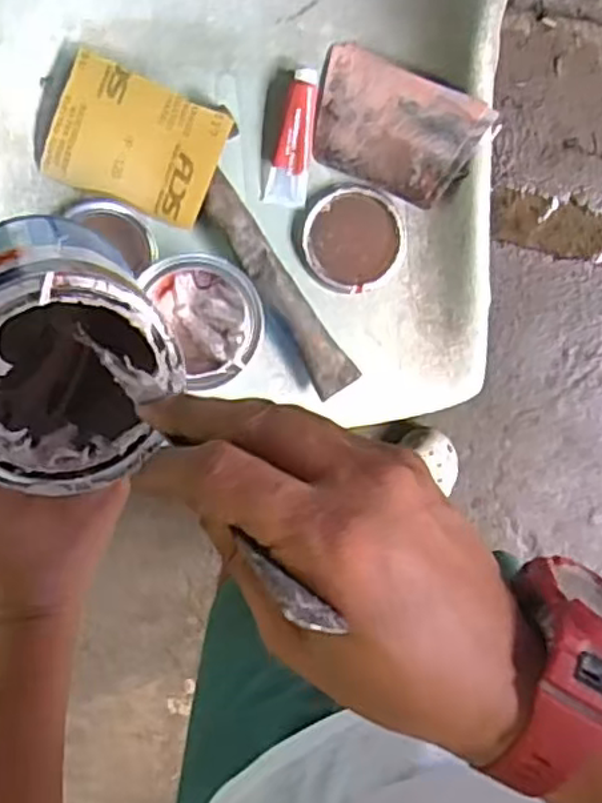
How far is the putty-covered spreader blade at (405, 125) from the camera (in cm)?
68.8
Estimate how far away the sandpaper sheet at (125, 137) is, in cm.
65.9
